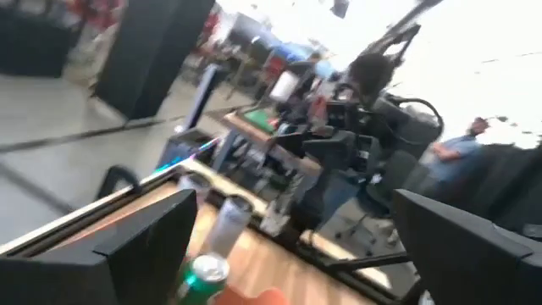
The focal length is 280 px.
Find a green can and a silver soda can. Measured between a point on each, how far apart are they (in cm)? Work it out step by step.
Green can: pixel (206, 271), depth ~ 37.2 cm
Silver soda can: pixel (232, 221), depth ~ 50.5 cm
Gap in the image plane ~ 4.0 cm
Depth gap = 50.5 - 37.2 = 13.3 cm
Straight-line distance = sqrt(gap in the image plane**2 + depth gap**2) = sqrt(4.0**2 + 13.3**2) = 13.9 cm
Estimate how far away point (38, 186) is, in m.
1.675
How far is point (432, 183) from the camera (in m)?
2.989
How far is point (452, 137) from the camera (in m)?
3.195
